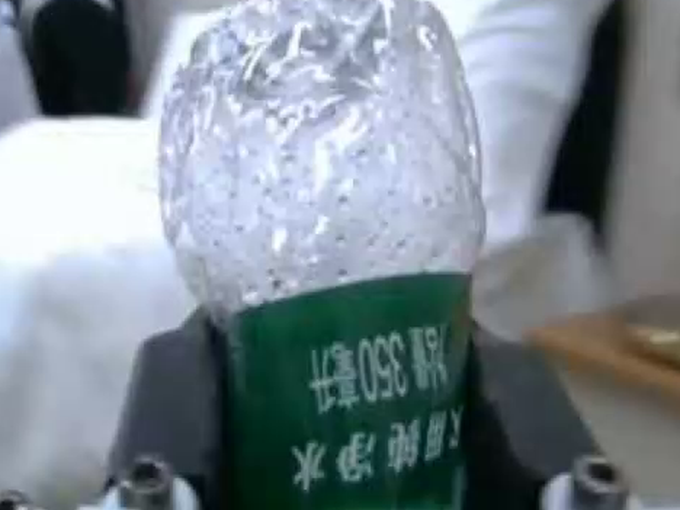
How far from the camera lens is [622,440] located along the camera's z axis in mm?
823

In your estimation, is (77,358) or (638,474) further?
(638,474)

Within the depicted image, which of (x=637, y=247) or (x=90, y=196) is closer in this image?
(x=90, y=196)

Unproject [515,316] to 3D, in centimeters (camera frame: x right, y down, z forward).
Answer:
(24.8, 6.8, 104.0)

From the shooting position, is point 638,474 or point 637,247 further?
point 637,247

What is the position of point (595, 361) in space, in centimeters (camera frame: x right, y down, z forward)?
(29.6, 9.5, 85.3)

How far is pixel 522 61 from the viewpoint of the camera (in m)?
1.12

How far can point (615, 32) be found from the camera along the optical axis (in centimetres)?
118.3

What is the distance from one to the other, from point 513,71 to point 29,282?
2.525 ft

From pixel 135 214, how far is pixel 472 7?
0.67 m

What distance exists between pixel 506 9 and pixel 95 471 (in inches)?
33.02

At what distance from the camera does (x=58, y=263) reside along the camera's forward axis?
0.64 meters

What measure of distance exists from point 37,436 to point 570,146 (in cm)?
89.6

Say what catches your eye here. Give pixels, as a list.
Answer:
- small clear bottle [332, 355]

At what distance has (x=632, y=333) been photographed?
87.2 cm

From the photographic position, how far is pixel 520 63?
112.4 cm

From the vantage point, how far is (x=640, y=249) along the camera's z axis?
117.2 centimetres

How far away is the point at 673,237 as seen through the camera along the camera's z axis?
1132mm
